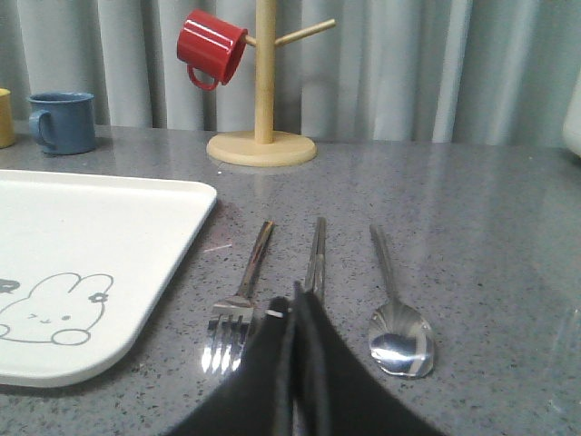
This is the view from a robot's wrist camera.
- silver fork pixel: (x=237, y=304)
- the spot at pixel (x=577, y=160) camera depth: 637mm.
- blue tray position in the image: Can't see any blue tray.
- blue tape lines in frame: Nope.
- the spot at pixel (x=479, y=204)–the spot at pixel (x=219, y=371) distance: 337mm.
